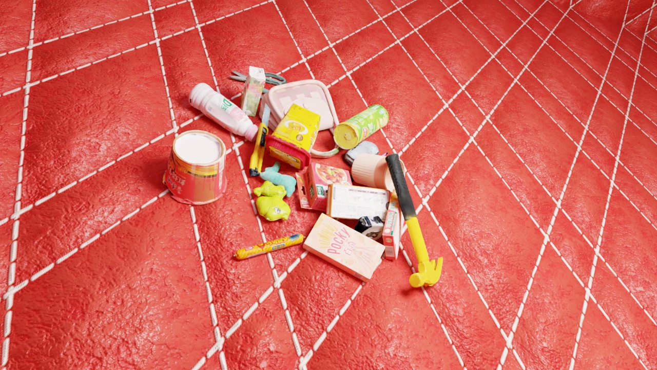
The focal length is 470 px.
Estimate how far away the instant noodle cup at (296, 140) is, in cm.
113.5
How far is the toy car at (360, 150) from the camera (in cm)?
125.6
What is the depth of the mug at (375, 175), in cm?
116.1
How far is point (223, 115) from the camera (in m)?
1.152
